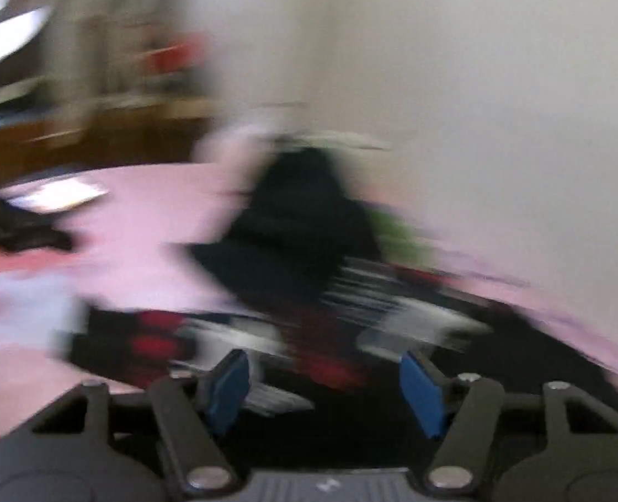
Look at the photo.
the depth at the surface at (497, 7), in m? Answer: It's roughly 0.438 metres from the lens.
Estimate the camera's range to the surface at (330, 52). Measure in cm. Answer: The camera is 70.5 centimetres from the surface at (330, 52).
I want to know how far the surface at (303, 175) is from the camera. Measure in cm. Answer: The depth is 41.1 centimetres.
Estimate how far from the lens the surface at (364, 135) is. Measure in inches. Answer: Somewhere near 26.4 inches.
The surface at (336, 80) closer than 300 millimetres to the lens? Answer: no
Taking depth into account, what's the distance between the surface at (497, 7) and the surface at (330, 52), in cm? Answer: Straight line: 34.4 centimetres.
